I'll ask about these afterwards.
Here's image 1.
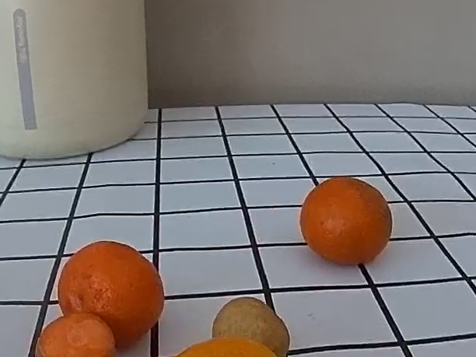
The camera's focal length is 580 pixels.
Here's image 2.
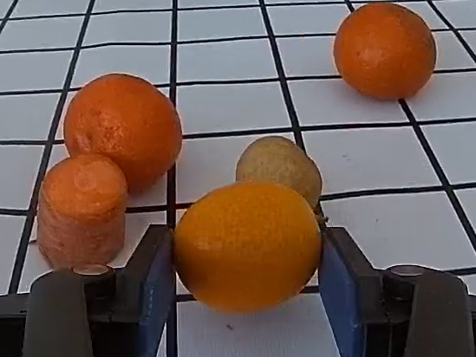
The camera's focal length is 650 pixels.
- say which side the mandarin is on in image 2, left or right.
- Right
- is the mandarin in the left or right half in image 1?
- Right
